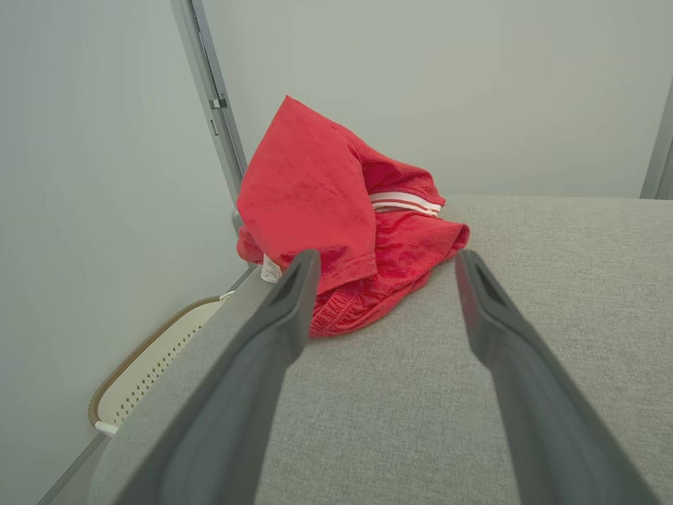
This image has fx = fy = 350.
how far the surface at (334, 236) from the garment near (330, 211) 27 millimeters
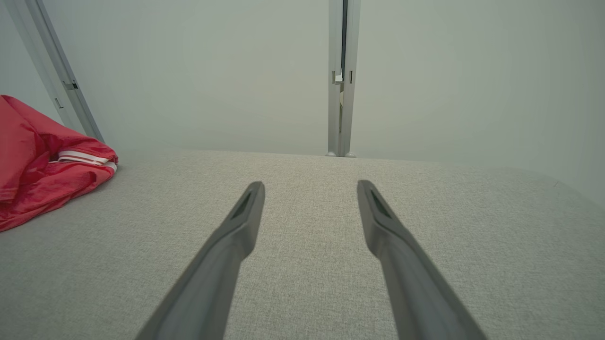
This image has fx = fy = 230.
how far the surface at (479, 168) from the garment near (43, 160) 806 millimeters
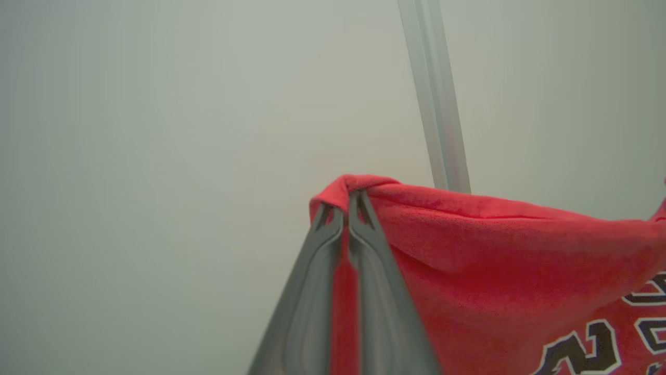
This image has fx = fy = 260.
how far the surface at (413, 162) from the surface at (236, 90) 317 millimeters
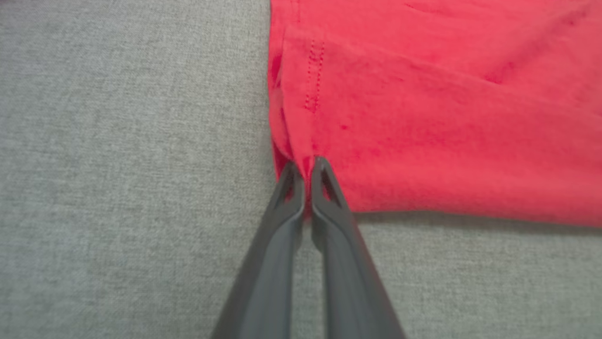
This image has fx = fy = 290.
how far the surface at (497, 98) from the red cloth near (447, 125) 35 millimeters
